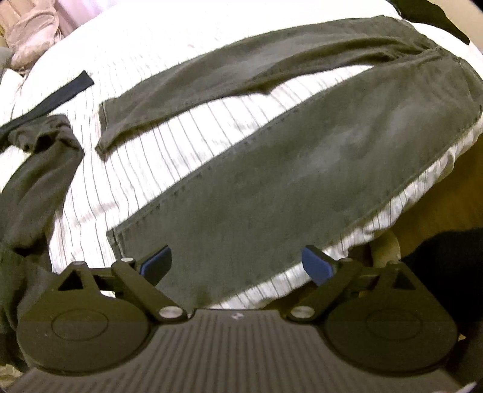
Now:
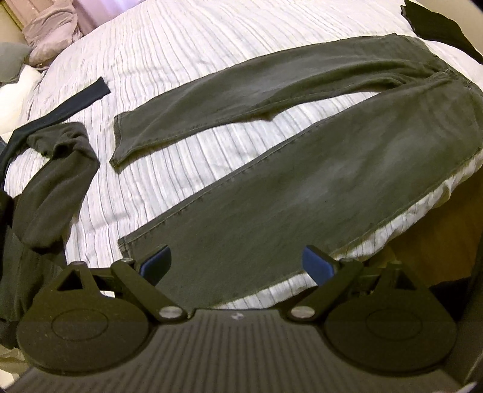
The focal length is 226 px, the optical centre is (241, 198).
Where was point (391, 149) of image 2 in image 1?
[396, 116]
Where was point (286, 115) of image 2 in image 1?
[284, 87]
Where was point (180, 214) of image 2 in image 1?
[177, 195]
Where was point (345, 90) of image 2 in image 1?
[342, 63]
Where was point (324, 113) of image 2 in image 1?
[323, 84]
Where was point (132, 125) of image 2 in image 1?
[118, 109]
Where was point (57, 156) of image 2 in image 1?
[39, 149]
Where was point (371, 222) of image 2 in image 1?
[387, 190]
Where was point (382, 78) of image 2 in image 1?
[377, 52]
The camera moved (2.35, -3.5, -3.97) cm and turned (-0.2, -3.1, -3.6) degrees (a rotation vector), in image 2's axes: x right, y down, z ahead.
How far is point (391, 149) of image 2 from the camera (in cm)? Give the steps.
In image 1: (396, 116)
Lens distortion: too large to triangulate
Depth ≈ 30.5 cm
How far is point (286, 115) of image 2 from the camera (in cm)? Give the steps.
In image 1: (284, 87)
Lens distortion: too large to triangulate
Depth ≈ 38.2 cm
